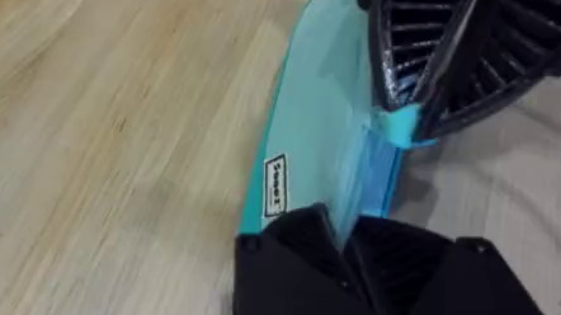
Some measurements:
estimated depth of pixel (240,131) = 30.8 centimeters
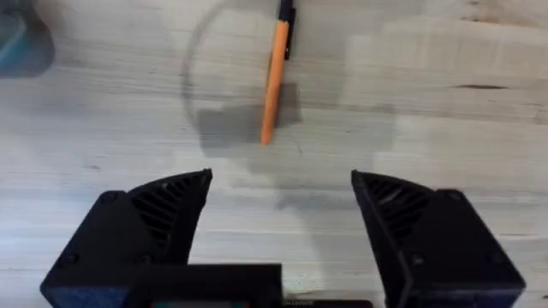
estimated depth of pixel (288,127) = 30.7 centimeters
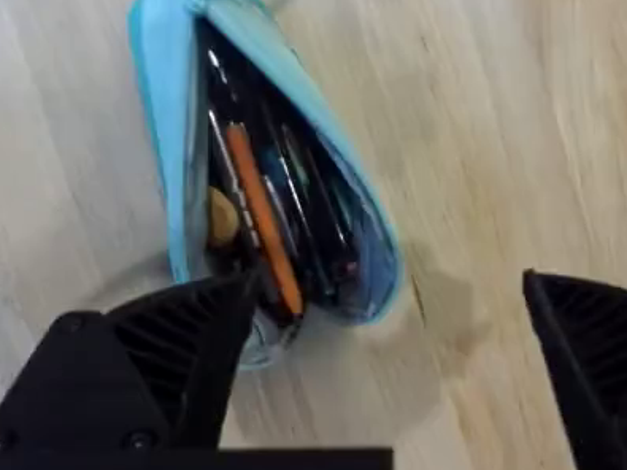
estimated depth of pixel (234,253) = 34.4 centimeters
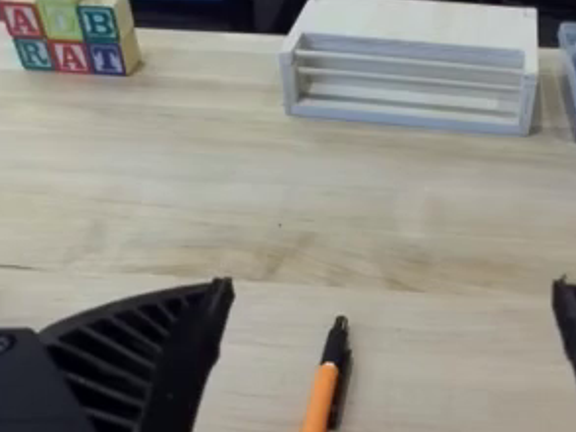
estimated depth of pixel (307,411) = 33.0 centimeters
